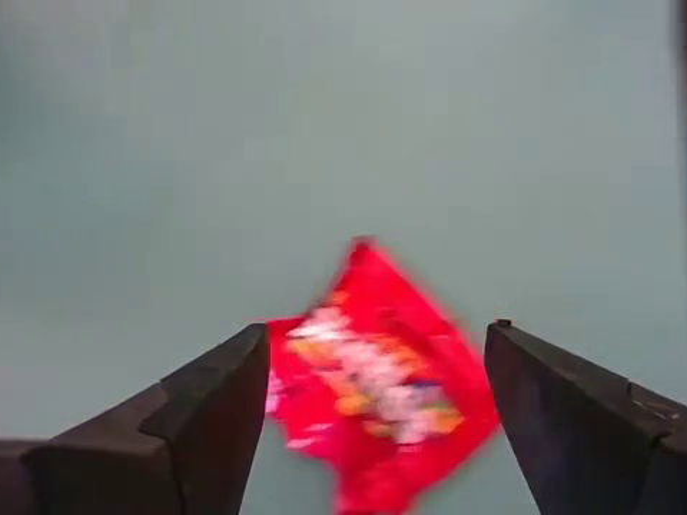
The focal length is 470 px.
From the viewpoint of this photo, the spot at (437, 125) is twenty-one centimetres away.
From the viewpoint of this photo, the spot at (195, 45) is twenty-two centimetres away.
From the viewpoint of this photo, the spot at (261, 163) is twenty centimetres away.
From the viewpoint of this photo, the spot at (118, 425) is six centimetres away.
From the viewpoint of this photo, the spot at (470, 324) is eighteen centimetres away.
From the viewpoint of this photo, the spot at (262, 35) is twenty-two centimetres away.
The z-distance from the camera to the spot at (407, 196) is twenty centimetres.
A string stretched from the spot at (262, 35) to the spot at (118, 425) would measure twenty-one centimetres.
